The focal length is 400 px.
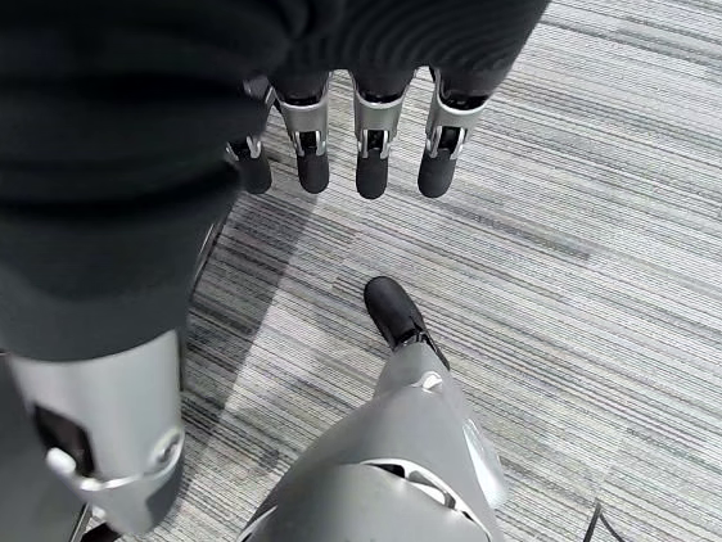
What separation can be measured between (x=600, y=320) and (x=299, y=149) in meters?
0.530

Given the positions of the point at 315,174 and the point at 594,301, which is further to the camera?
the point at 594,301

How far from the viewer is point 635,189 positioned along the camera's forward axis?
22.69 inches

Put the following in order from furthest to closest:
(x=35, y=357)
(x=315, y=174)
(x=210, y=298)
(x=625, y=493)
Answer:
(x=210, y=298) → (x=625, y=493) → (x=315, y=174) → (x=35, y=357)

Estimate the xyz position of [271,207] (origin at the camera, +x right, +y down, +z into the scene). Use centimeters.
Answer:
(-14.6, -10.4, 66.0)

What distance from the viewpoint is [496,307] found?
22.79 inches

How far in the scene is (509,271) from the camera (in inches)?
22.99

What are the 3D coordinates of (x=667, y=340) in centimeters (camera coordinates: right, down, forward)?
(39.2, 9.0, 54.3)

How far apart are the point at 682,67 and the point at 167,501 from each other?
773mm

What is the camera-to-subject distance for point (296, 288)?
63.2 cm

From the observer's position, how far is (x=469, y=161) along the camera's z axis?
0.619 meters

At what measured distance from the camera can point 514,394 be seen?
0.559m

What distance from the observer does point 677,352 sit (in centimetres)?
53.9

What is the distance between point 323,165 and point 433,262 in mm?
444

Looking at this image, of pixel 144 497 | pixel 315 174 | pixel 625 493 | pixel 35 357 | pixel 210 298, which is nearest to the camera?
pixel 35 357

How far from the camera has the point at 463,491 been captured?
17.7cm

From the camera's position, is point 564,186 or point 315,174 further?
point 564,186

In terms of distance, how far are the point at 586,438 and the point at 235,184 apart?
2.000 ft

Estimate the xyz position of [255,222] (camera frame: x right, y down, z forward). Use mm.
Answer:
(-174, -79, 661)

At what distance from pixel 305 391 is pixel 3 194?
590mm

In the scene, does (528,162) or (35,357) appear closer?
(35,357)

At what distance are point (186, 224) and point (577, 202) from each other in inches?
24.48

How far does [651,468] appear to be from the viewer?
0.524 meters
